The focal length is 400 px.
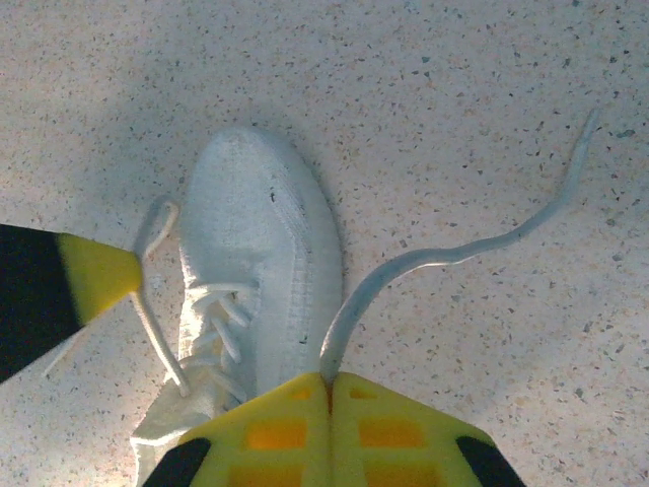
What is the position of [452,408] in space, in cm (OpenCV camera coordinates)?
(6.7, 8.4, 20.7)

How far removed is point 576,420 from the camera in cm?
19.0

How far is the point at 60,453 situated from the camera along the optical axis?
282mm

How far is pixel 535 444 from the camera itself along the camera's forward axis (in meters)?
0.195

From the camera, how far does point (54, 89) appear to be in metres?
0.311

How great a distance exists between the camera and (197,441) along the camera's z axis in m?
0.064

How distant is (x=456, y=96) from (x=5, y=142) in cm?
35.2

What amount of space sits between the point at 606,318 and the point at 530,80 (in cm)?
12.6

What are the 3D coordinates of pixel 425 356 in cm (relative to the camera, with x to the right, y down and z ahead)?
(5.4, 5.9, 21.3)

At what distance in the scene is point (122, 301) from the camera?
0.905 feet

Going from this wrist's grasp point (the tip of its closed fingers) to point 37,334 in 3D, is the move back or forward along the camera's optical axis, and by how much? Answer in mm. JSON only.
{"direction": "forward", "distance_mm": 39}

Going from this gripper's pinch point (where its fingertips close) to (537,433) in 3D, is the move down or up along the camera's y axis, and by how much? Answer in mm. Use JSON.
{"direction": "down", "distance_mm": 58}

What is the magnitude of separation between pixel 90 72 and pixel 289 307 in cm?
24.9

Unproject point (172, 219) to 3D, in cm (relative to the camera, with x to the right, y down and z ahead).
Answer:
(-10.4, -1.9, 26.8)

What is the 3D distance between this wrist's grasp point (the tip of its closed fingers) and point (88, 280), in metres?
0.106

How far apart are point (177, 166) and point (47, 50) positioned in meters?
0.168

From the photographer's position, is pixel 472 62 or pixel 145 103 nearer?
pixel 472 62

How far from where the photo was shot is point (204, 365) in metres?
0.203

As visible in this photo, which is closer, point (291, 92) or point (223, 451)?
point (223, 451)

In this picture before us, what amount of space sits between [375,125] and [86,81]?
0.756ft

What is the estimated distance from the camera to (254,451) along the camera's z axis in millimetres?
62

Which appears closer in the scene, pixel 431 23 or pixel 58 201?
pixel 431 23

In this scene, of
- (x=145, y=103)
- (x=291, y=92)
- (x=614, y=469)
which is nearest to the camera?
(x=614, y=469)

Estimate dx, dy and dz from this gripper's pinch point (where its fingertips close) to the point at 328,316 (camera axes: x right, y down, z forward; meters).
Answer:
(0.000, 0.002, 0.121)

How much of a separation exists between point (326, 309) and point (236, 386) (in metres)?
0.059

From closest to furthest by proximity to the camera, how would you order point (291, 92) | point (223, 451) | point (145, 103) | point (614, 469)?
point (223, 451), point (614, 469), point (291, 92), point (145, 103)

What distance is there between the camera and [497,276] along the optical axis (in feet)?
0.675
